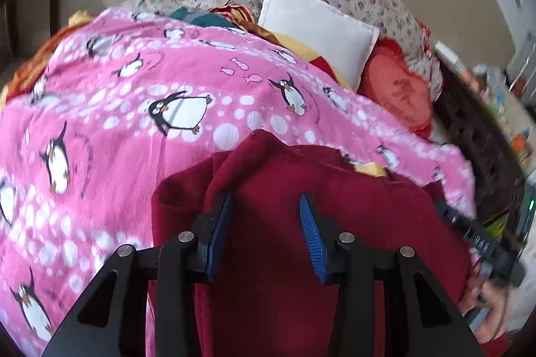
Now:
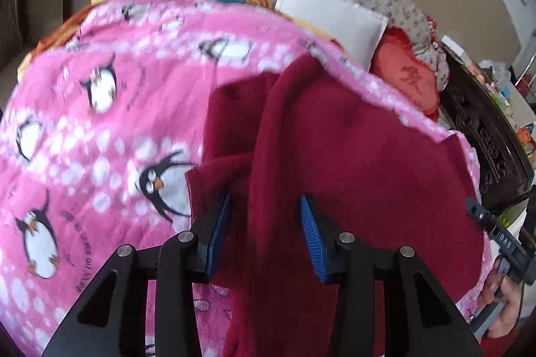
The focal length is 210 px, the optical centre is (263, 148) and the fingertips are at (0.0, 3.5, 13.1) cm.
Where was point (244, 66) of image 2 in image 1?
[196, 139]
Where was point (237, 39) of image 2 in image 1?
[194, 94]
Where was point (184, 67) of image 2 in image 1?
[131, 143]
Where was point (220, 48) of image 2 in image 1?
[172, 111]
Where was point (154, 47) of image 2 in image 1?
[104, 111]
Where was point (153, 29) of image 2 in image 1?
[113, 73]
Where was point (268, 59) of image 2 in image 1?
[227, 121]
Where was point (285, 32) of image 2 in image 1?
[256, 72]
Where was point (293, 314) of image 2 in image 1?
out of view
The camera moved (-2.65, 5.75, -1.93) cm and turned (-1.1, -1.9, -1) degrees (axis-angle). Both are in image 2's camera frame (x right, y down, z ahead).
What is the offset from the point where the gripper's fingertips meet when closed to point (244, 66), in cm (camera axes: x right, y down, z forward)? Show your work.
Same point in image 1: (196, 139)
Lens distortion: small
Corrected for the turn = (196, 139) rotated by (1.1, 1.9, 1) degrees = (204, 134)
Parallax in y = 134 - 66 = 68 px
Pixels from centre = 134 - 148 = -14 px
Depth = (focal length · move down - pixels from centre · move ahead) / parallax = (210 · 5.75 - (-14) · (-1.93)) / 68 = (1207.5 - 27.02) / 68 = 1180.48 / 68 = 17.4 cm
Right of the camera ≈ -1.7 cm
Down from the camera ≈ -7.2 cm
Offset = (right, down, depth) - fingertips = (-1.7, -7.2, 17.4) - (0.0, 3.5, 13.1) = (-1.7, -10.7, 4.3) cm
Between the fingers? no
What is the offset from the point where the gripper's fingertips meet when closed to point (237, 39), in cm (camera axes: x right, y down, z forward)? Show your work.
Same point in image 1: (194, 94)
Lens distortion: too large to triangulate
Estimated depth ≈ 19.3 cm
Right of the camera ≈ -2.7 cm
Down from the camera ≈ -11.1 cm
Offset = (right, down, depth) - fingertips = (-2.7, -11.1, 19.3) - (0.0, 3.5, 13.1) = (-2.7, -14.6, 6.2) cm
Between the fingers? no
